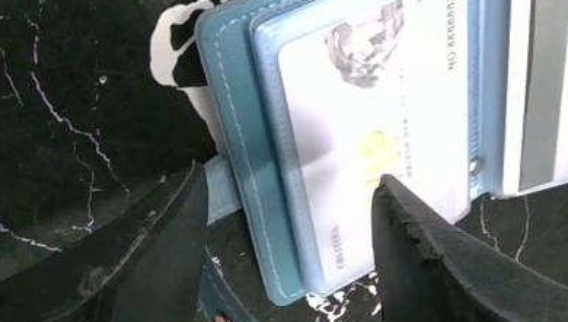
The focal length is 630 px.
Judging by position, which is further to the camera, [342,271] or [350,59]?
[342,271]

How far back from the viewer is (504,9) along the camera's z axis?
0.165 m

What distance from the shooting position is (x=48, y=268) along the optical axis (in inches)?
3.53

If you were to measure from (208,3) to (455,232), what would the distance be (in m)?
0.074

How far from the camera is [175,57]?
14.4 cm

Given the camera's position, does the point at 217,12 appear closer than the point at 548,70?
Yes

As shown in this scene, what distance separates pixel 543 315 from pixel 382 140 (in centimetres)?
10.6

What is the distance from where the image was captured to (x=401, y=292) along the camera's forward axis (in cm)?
10.3

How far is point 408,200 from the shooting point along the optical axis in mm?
122

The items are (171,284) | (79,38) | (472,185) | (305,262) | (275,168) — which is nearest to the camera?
(171,284)

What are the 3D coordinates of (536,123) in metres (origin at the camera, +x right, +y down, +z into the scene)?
(0.077, -0.012, 0.191)

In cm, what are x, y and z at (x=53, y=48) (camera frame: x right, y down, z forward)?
(-4.8, -2.4, 13.1)

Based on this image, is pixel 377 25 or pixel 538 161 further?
pixel 538 161

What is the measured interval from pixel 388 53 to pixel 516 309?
9.7 cm

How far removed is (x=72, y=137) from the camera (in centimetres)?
14.5

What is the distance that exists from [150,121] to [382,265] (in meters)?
0.065

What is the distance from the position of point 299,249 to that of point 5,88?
8.9 cm

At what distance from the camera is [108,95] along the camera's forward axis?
0.468 ft

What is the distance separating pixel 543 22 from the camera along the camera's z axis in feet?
0.557

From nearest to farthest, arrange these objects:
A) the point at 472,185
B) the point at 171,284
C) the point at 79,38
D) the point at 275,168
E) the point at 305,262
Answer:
the point at 171,284
the point at 79,38
the point at 275,168
the point at 305,262
the point at 472,185

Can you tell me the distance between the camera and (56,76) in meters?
0.135

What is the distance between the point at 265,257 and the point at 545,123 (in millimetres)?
94

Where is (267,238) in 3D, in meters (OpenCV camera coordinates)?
(-0.004, 0.021, 0.175)
